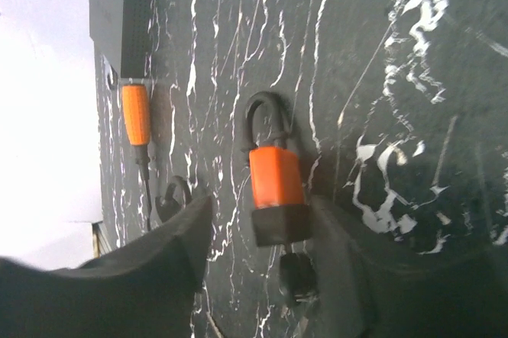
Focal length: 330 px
Hit the dark padlock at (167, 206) from its left side, as seen in the image: would it move toward the picture's middle?
Answer:
Yes.
To slip past the dark padlock without contact, should the gripper travel along the left or right part of the frame?
Answer:
Right.
If the true camera distance of the dark padlock were mistakenly recorded as the distance of the orange-and-black lock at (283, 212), would the recorded value for the orange-and-black lock be too high or too low?
Answer:
Too high.
